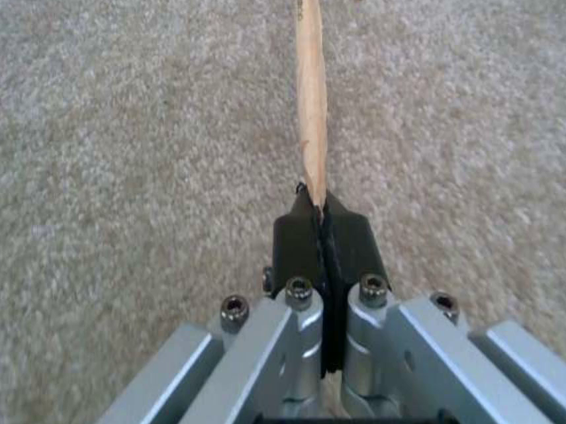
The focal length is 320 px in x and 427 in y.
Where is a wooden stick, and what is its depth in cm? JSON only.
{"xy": [310, 62], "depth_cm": 14.3}
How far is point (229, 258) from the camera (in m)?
0.140
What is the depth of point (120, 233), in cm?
14.4
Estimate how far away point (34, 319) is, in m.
0.126
